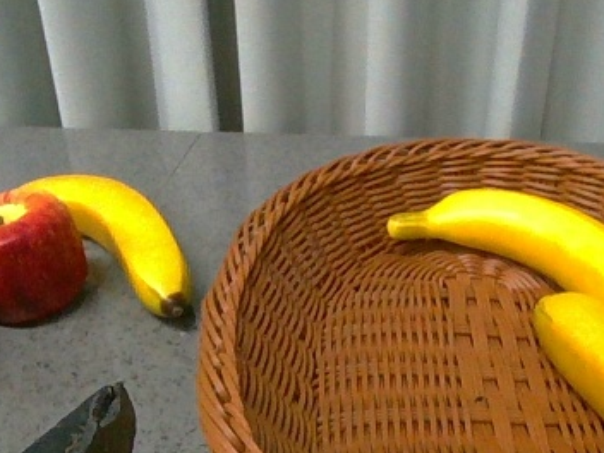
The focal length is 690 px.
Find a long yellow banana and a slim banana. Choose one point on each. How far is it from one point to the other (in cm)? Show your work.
Long yellow banana: pixel (117, 218), depth ≈ 40.8 cm
Slim banana: pixel (529, 229), depth ≈ 38.1 cm
Difference in the image plane ≈ 23.8 cm
Depth difference = 40.8 - 38.1 = 2.7 cm
Straight-line distance = √(difference in the image plane² + depth difference²) = √(23.8² + 2.7²) = 24.0 cm
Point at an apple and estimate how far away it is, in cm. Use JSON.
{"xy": [14, 249], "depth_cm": 34.8}
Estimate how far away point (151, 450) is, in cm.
29.5
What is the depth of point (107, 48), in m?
0.630
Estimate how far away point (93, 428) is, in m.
0.087
